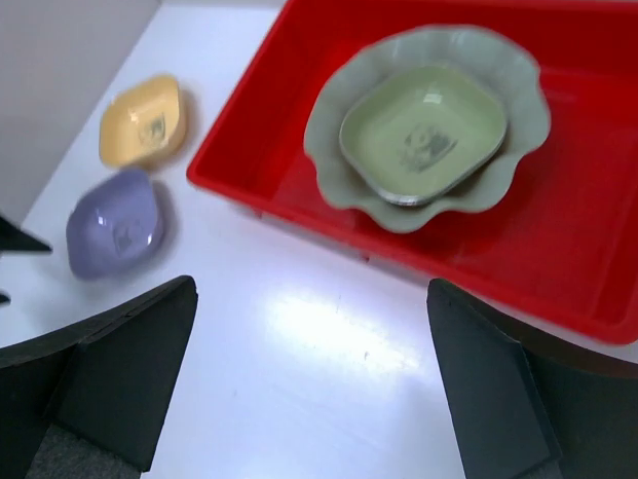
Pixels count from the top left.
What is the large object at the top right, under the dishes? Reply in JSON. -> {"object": "red bin"}
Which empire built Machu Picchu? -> The Inca Empire
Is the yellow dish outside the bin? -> Yes, it's on the table.
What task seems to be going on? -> The gripper seems to be sorting small dishes into or out of a red bin.
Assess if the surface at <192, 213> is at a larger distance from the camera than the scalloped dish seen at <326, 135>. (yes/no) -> Yes
